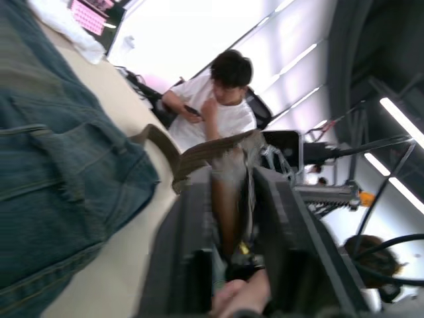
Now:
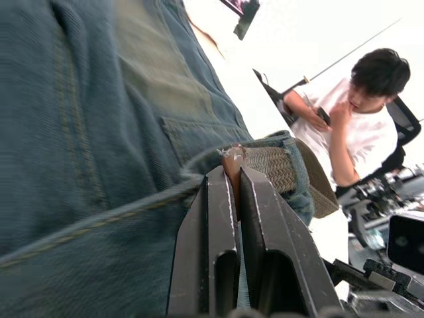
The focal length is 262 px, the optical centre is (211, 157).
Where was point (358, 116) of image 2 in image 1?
[224, 108]
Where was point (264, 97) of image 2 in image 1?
[129, 90]
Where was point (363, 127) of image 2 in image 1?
[229, 117]
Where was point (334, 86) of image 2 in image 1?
[203, 84]
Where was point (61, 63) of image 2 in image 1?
out of view
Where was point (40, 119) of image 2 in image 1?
out of view
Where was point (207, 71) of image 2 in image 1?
[59, 63]
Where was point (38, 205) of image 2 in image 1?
out of view
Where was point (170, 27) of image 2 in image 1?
[12, 22]
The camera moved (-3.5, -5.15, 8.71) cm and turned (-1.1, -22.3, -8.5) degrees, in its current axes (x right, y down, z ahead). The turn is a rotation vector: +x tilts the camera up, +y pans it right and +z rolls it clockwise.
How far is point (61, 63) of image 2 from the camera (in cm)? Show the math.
In image 1: out of view, so can't triangulate
Depth by eye ≈ 13.4 cm
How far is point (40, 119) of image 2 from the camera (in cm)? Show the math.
In image 1: out of view, so can't triangulate
Depth by eye ≈ 11.6 cm
